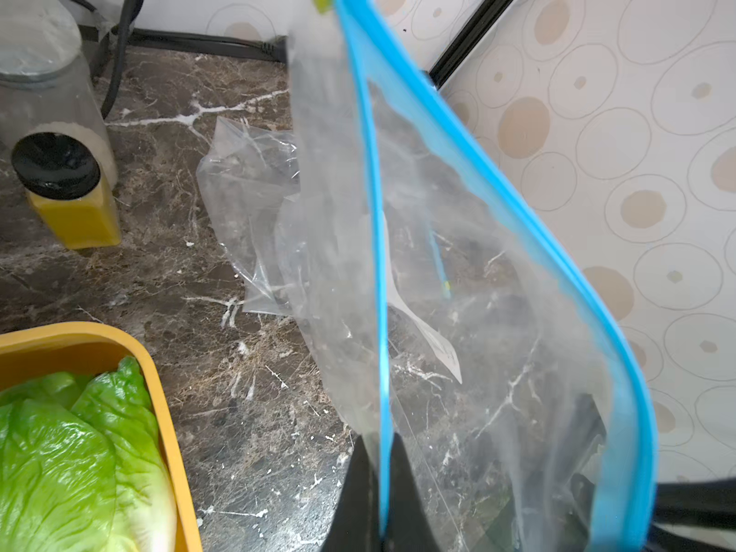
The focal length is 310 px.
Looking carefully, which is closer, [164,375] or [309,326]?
[164,375]

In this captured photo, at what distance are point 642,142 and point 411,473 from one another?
0.625 metres

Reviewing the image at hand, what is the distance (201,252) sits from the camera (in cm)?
34.8

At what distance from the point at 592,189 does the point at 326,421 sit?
22.39 inches

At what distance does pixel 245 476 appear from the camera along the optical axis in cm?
31.1

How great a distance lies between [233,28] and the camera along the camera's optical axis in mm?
451

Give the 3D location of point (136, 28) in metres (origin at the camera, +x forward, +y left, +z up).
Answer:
(0.398, 0.292, 0.294)

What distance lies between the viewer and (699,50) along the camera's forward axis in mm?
402

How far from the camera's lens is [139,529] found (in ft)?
0.704

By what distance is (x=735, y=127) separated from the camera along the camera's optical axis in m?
0.394

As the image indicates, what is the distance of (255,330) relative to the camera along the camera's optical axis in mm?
352

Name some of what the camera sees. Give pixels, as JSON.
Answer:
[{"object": "zipper bag", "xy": [465, 287]}]

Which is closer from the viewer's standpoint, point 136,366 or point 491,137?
point 136,366

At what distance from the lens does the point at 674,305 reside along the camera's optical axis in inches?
19.21

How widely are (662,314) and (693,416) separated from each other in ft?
0.562

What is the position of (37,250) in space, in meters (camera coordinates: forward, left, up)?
(0.284, 0.295, 0.021)

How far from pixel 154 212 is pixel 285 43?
1.060 feet

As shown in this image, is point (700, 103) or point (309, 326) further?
point (700, 103)
